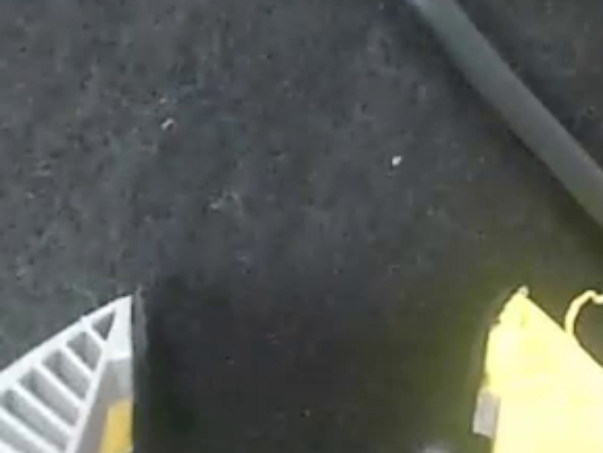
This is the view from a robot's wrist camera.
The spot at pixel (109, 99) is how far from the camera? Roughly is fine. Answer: Around 120 millimetres
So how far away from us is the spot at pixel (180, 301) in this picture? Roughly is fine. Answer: Around 123 millimetres
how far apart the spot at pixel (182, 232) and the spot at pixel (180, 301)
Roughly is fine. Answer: Around 9 millimetres
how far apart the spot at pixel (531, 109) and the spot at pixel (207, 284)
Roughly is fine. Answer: Around 47 millimetres
